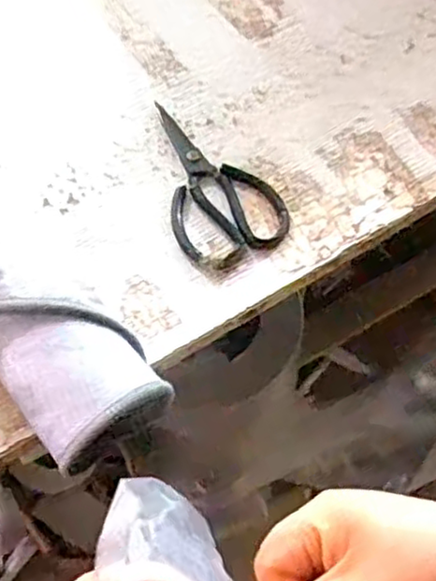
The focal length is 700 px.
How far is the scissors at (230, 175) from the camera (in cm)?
66.9
